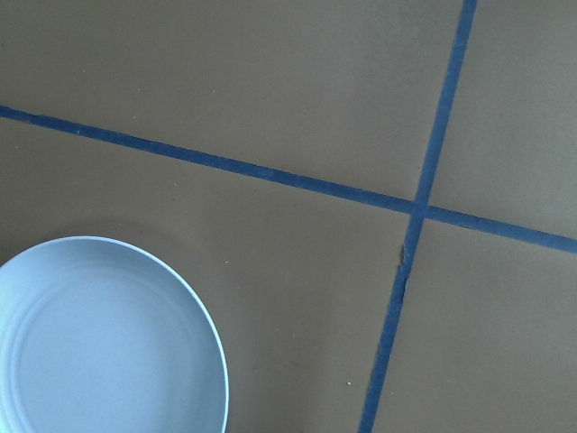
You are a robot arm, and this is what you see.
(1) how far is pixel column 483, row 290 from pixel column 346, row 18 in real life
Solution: Approximately 23.5 centimetres
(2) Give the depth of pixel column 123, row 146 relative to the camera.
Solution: Approximately 34.7 centimetres
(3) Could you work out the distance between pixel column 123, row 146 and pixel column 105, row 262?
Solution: Approximately 9.7 centimetres
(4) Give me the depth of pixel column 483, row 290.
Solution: Approximately 31.1 centimetres
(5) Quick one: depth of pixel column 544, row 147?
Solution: Approximately 31.0 centimetres
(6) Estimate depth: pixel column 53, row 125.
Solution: Approximately 35.4 centimetres
